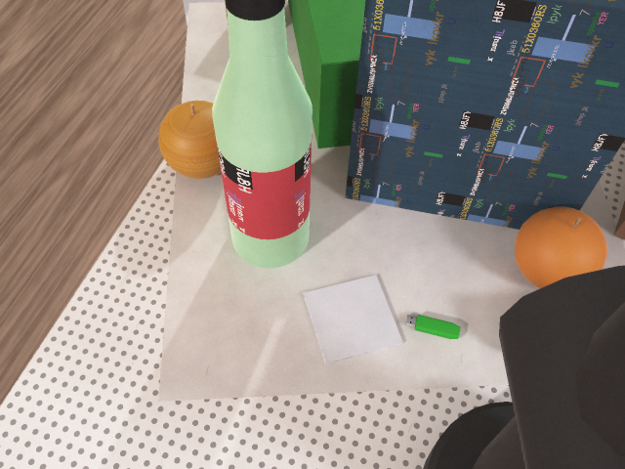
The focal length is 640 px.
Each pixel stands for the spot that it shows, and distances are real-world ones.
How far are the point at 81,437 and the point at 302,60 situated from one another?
1.204 ft

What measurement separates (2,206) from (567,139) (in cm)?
74.8

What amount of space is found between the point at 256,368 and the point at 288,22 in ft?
1.19

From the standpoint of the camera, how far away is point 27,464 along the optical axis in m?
0.40

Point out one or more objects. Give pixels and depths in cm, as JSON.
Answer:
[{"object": "plug", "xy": [434, 326], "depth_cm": 45.1}, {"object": "tile", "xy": [352, 319], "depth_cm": 45.8}]

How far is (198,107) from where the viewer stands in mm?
493

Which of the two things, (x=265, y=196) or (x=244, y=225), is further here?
(x=244, y=225)

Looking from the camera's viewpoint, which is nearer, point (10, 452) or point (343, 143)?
point (10, 452)

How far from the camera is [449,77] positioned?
39.4 cm

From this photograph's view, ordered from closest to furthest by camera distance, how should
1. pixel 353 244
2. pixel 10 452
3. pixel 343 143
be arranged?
pixel 10 452, pixel 353 244, pixel 343 143

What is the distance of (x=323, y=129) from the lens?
0.53 metres

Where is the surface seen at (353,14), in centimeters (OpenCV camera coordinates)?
(3.2, -17.2, 50.0)

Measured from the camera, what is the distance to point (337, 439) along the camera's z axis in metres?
0.41

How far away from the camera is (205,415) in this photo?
16.56 inches

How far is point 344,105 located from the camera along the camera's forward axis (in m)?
0.51

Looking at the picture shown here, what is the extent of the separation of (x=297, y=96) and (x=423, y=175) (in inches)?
5.87

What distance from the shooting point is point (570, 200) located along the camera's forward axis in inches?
18.28

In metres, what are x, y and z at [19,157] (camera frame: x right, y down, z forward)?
(-0.402, -0.105, 0.876)
